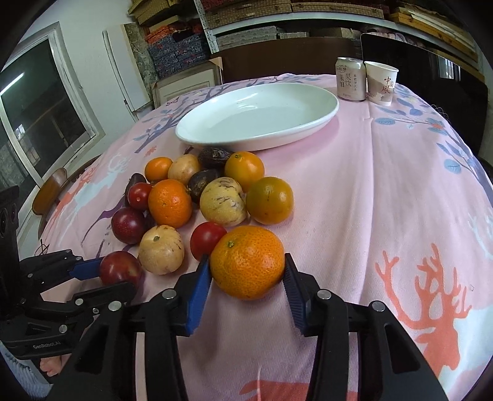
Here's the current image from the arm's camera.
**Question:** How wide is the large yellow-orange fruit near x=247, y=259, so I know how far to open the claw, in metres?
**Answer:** Looks like 0.045 m.

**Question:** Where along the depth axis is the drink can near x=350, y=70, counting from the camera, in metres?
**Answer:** Its depth is about 0.248 m.

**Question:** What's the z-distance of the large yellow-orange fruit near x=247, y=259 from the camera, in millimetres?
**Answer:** Roughly 98 mm.

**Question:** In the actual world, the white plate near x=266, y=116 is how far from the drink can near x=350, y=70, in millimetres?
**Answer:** It's about 202 mm.

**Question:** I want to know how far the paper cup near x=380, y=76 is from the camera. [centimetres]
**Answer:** Approximately 21.8 cm.

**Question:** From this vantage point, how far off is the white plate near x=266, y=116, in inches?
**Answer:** Depth: 11.4 in.

